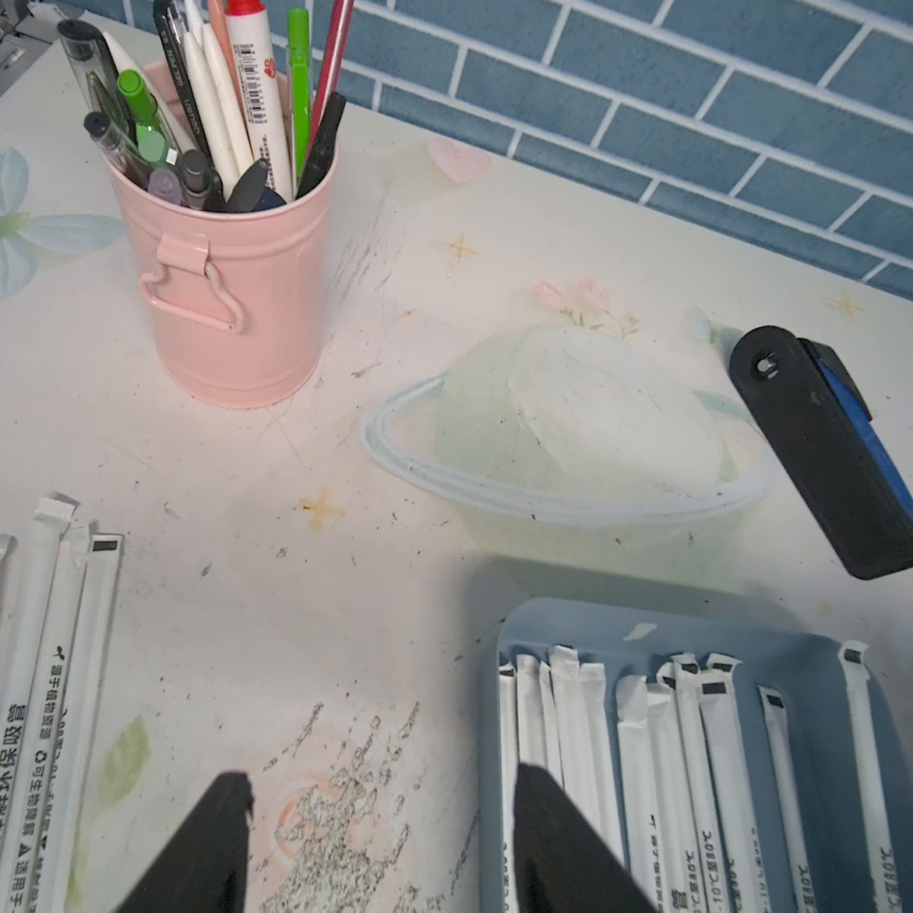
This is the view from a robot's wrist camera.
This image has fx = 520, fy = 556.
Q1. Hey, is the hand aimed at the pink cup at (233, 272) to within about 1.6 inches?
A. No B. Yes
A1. A. No

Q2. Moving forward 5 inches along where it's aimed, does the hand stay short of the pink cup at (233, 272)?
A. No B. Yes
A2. B. Yes

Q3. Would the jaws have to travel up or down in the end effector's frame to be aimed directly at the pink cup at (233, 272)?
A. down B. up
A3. B. up

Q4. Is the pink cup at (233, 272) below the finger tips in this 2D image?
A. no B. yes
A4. A. no

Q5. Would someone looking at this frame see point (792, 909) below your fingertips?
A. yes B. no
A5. A. yes

